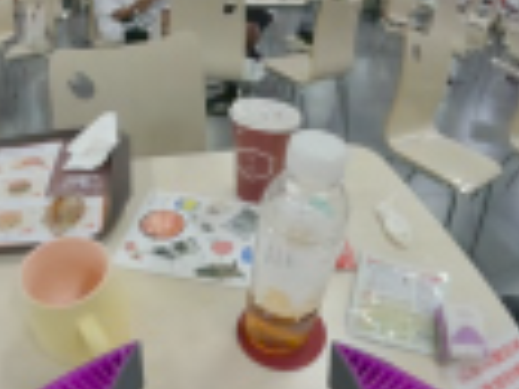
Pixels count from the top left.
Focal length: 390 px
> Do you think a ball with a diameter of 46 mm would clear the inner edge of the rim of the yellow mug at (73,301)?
yes
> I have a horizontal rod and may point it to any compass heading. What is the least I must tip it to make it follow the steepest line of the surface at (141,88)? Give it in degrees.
about 75 degrees
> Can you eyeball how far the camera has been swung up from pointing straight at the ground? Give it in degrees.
about 54 degrees
